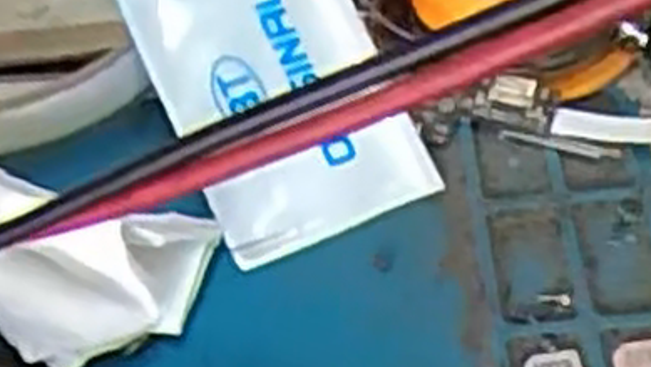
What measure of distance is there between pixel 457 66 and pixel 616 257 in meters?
0.084

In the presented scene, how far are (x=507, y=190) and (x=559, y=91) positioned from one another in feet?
0.080

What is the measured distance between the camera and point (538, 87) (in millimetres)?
237

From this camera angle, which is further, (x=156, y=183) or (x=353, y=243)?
(x=353, y=243)

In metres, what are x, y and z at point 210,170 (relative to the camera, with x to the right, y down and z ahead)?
(-0.014, -0.002, 0.158)

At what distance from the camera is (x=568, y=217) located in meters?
0.222

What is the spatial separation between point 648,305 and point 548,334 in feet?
0.057

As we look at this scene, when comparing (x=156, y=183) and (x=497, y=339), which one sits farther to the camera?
(x=497, y=339)

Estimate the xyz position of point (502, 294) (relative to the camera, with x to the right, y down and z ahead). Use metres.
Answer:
(0.030, 0.018, 0.212)

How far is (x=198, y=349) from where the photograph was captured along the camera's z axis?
20.9 cm

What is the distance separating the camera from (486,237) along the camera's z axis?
0.722 feet

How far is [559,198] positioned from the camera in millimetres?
225

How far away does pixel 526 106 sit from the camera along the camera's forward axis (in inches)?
9.30

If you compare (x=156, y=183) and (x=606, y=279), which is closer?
(x=156, y=183)

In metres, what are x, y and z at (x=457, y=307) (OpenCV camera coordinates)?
(0.022, 0.021, 0.211)

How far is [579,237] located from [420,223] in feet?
0.092

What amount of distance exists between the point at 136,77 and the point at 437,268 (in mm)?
67

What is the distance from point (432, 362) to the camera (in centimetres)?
20.4

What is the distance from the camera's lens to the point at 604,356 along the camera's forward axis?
0.200m

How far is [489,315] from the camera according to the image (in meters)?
0.208

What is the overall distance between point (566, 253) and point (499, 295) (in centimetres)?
1.5
